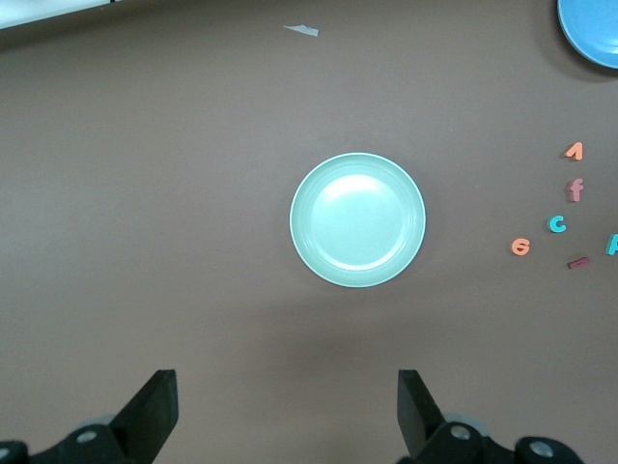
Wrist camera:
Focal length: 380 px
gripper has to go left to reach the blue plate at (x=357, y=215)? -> no
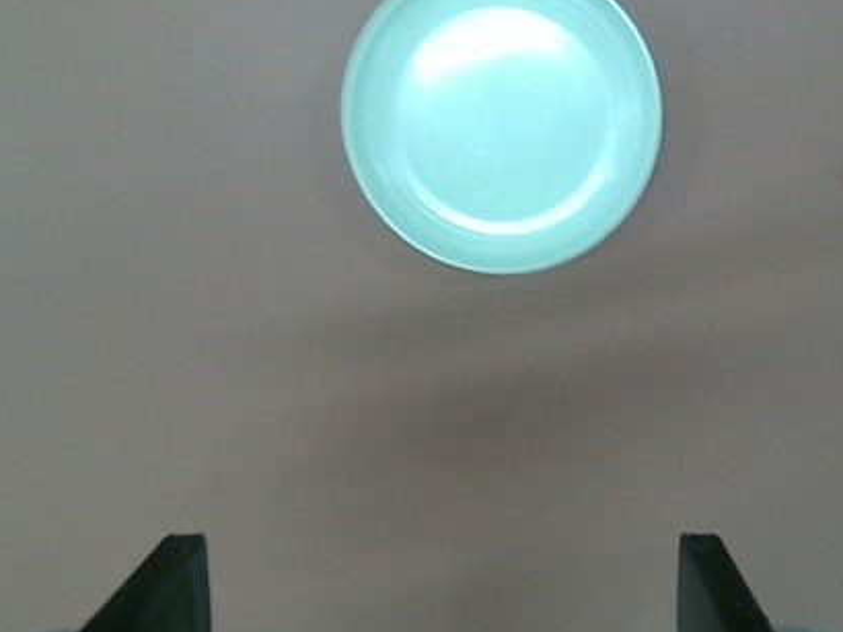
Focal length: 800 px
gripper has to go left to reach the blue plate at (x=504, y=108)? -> no
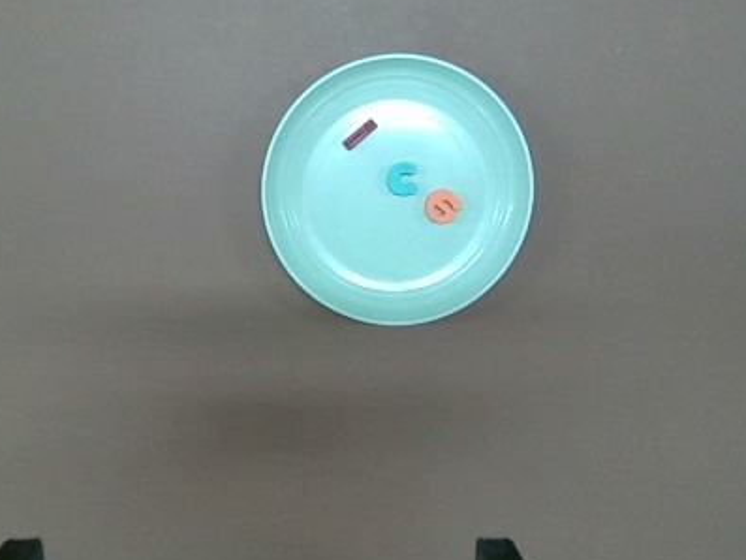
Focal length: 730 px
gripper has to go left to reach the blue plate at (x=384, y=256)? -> no
